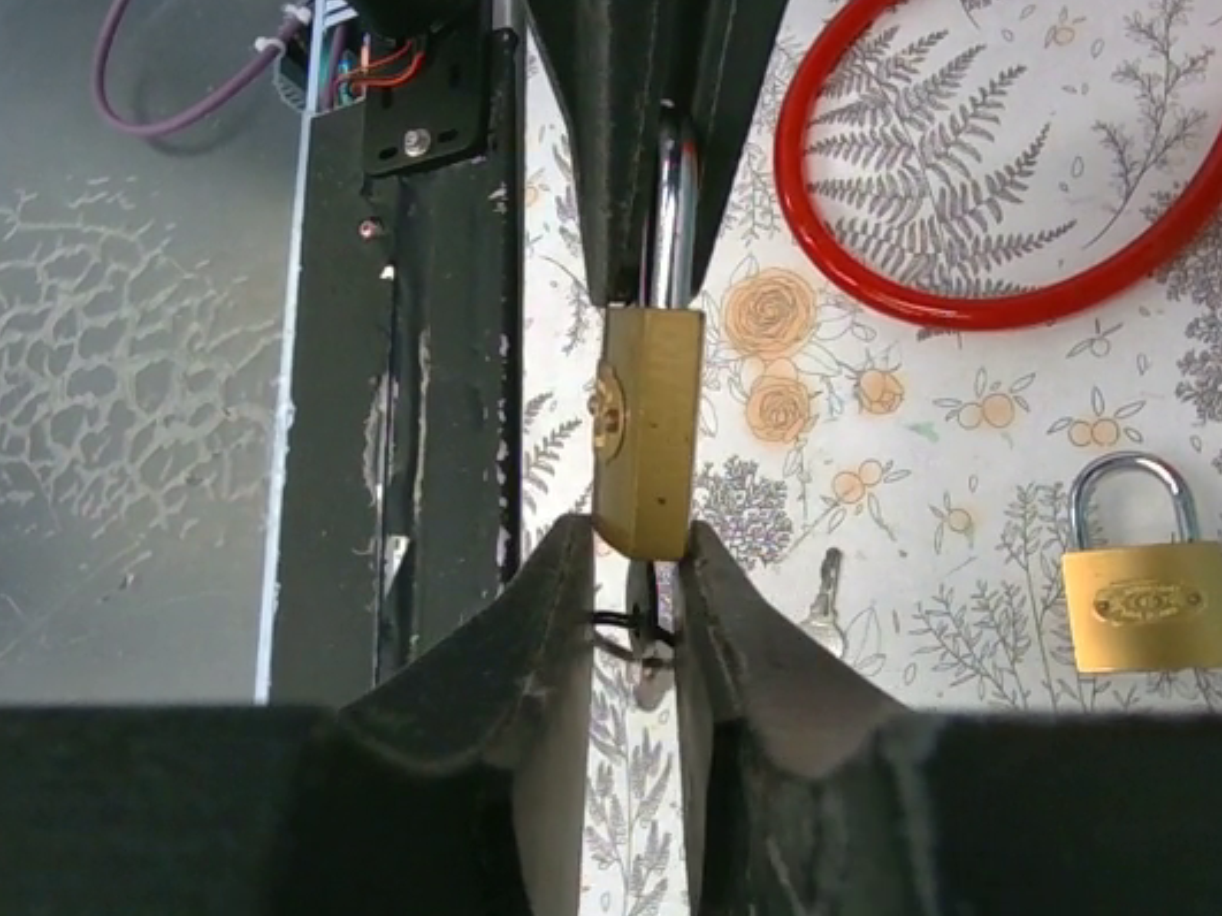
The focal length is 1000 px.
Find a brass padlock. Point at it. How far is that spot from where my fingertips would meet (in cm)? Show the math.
Where the fingertips would meet: at (636, 544), depth ≈ 14.9 cm
Brass padlock: at (1151, 615), depth ≈ 31.0 cm
Ahead = object depth - fingertip depth = 31.0 - 14.9 = 16.1 cm
Right of the fingertips ≈ 16.0 cm
Down from the fingertips ≈ 4.3 cm
Total distance = sqrt(ahead^2 + right^2 + down^2) = sqrt(16.1^2 + 16.0^2 + 4.3^2) = 23.1 cm
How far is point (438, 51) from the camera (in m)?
0.51
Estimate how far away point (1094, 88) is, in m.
0.38
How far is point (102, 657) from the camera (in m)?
0.49
